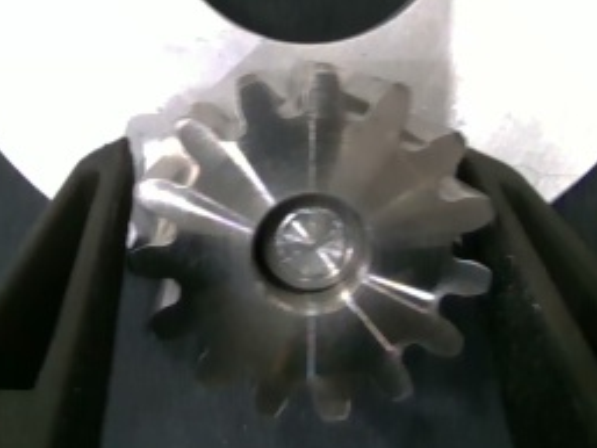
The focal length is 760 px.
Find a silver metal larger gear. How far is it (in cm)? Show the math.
Position in the image: (310, 207)
Edge pixels: (298, 385), (329, 69)
Span in the image = sqrt((329 - 298)^2 + (385 - 69)^2) = 318 px
True span ≈ 4.3 cm
Depth = focal length * true span / span in the image = 760 * 4.3 / 318 = 10.3 cm
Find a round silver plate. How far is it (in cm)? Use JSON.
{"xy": [73, 26], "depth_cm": 12.8}
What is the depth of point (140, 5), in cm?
12.8
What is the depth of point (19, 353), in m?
0.09
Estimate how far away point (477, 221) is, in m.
0.10
